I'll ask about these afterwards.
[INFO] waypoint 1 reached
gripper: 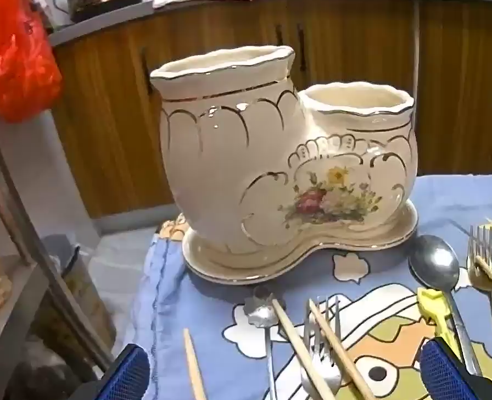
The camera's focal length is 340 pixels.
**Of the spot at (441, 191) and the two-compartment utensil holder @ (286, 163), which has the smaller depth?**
two-compartment utensil holder @ (286, 163)

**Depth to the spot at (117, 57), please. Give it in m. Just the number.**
0.926

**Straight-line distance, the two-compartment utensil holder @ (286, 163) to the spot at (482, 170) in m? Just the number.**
0.738

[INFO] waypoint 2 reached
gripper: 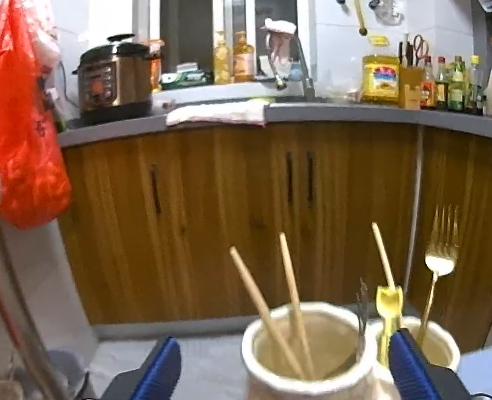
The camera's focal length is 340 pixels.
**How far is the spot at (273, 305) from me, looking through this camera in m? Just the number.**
1.143

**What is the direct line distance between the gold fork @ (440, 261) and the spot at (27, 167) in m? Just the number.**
0.821

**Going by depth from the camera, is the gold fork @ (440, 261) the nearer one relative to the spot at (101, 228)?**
yes

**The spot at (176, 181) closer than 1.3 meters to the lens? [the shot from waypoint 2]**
yes

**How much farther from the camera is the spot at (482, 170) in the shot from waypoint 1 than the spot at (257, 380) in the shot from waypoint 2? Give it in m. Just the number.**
0.505

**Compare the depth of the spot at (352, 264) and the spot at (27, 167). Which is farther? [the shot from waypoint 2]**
spot at (352, 264)

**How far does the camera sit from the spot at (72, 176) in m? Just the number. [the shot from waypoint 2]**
0.977

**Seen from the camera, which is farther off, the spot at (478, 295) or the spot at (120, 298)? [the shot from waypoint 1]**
spot at (120, 298)

